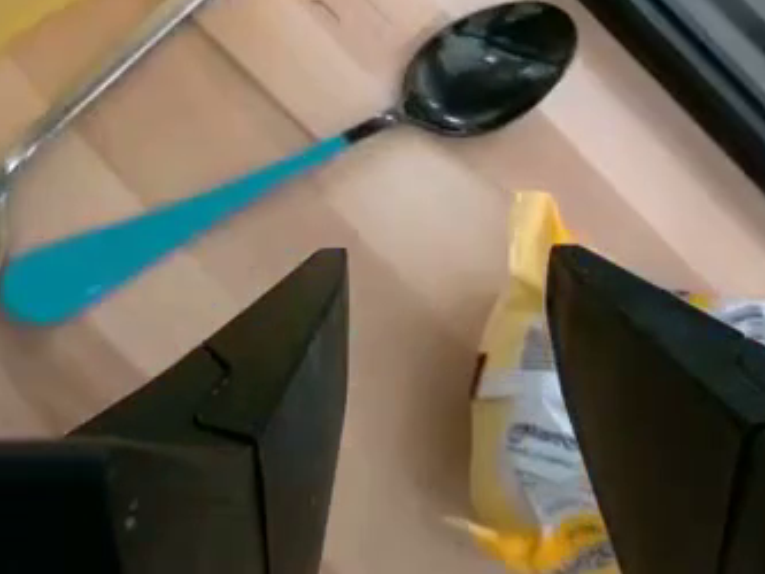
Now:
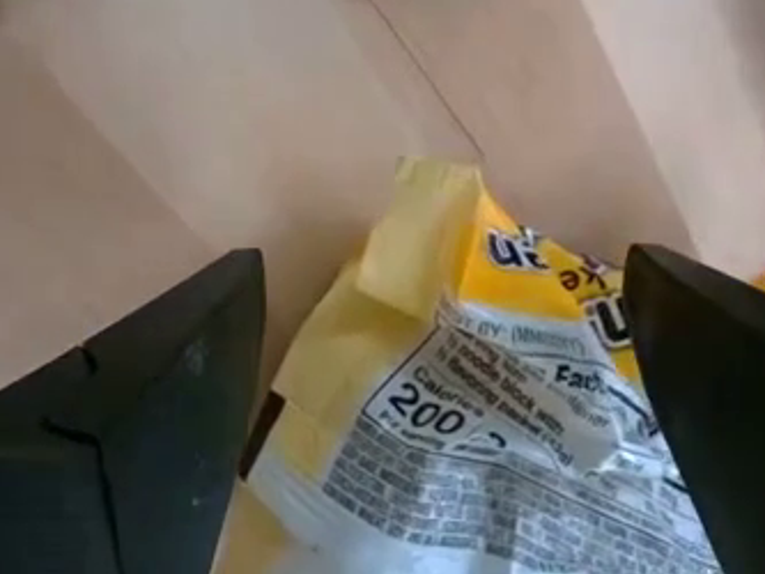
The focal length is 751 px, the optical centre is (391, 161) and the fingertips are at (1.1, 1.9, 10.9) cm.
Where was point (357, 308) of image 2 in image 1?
[514, 294]
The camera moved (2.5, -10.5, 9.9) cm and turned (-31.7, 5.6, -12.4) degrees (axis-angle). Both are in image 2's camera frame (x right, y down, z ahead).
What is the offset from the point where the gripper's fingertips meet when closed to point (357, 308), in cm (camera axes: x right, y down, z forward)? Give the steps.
In image 1: (514, 294)
Lens distortion: small
Without the rotation = (514, 294) rotated by (31.7, -5.6, 12.4) degrees = (457, -116)
Shift in y = -116 - 308 = -424 px
Pixels from centre = -116 - 161 = -277 px
Depth = (focal length * move down - pixels from centre * move ahead) / shift = (751 * (-10.5) - (-277) * 9.9) / (-424) = (-7885.5 - (-2742.3)) / (-424) = -5143.2 / (-424) = 12.1 cm
Right of the camera = (x - centre x) * depth / focal length = (357 - 391) * 12.1 / 751 = -0.5 cm
Down from the camera = (y - centre y) * depth / focal length = (308 - 161) * 12.1 / 751 = 2.4 cm
From the fingertips = (right, down, depth) - fingertips = (-0.5, 2.4, 12.1) - (1.1, 1.9, 10.9) = (-1.6, 0.5, 1.2) cm
Would closing now pinch that exact spot? maybe
